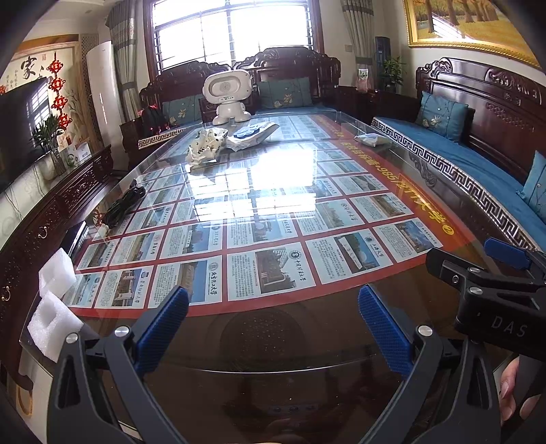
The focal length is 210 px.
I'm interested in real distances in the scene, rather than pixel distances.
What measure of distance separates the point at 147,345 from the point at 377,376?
177 mm

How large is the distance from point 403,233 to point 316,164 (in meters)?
0.265

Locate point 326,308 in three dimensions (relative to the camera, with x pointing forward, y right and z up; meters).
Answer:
(0.195, 0.053, -0.082)

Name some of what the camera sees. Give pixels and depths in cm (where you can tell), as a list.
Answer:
- small pale packet [370, 139]: 54.9 cm
- TV [20, 133]
- white-and-blue bag [253, 133]: 59.2 cm
- glass-topped table [273, 342]
- crumpled white wrapper [206, 145]: 51.9 cm

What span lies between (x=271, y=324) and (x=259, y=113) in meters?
1.742

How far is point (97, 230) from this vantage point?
0.337 m

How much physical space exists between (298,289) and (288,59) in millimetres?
2222

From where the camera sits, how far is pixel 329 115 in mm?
979

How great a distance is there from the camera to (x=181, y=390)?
13.2cm

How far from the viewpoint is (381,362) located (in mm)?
141

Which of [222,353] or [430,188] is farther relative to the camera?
[430,188]

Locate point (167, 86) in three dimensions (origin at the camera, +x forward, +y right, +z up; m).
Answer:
(1.647, -1.133, 1.495)

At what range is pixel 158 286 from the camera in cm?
22.7

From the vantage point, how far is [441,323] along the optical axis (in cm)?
15.2

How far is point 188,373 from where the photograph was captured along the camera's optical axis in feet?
0.481

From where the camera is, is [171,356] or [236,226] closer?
[171,356]

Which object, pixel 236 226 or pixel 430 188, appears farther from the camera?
pixel 430 188

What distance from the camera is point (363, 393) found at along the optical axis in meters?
0.122
